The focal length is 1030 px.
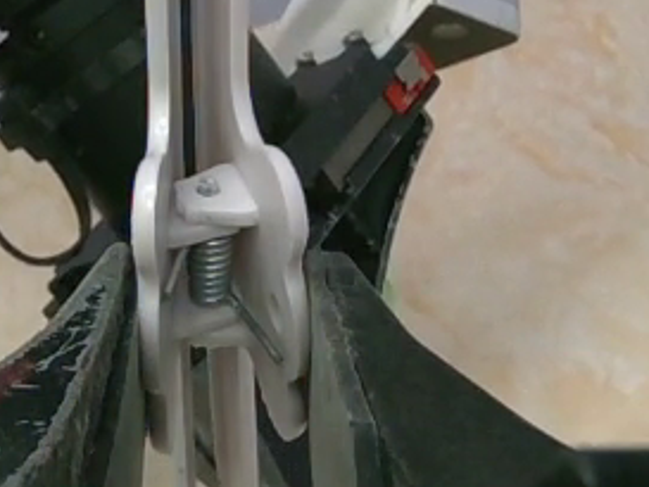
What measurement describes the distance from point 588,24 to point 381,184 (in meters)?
0.477

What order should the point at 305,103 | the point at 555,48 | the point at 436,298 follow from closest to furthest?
1. the point at 305,103
2. the point at 436,298
3. the point at 555,48

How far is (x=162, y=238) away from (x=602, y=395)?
1.320ft

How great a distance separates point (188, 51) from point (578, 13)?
60.7 centimetres

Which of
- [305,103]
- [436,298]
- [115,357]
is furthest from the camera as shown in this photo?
[436,298]

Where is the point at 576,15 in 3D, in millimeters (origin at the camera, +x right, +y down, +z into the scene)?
(171, -156, 696)

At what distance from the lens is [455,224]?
0.567 m

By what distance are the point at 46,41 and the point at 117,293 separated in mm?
111

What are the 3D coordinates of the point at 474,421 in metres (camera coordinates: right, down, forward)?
(0.012, 0.015, 0.088)

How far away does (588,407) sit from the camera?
49.3 cm

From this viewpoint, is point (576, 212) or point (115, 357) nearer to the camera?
point (115, 357)

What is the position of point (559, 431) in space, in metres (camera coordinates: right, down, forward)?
(0.106, 0.084, 0.485)

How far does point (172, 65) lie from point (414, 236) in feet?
1.429

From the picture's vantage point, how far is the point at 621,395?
49.9 centimetres

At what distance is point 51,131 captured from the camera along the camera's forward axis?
22.6 cm

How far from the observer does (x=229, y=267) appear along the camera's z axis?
0.141 meters

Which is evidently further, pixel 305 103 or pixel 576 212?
pixel 576 212

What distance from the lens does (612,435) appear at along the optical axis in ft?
1.585

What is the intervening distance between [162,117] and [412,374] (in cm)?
5.3

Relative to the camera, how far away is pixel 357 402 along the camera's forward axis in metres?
0.094

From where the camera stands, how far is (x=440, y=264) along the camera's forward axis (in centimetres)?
54.8

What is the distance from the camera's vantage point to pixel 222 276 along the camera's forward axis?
139 mm
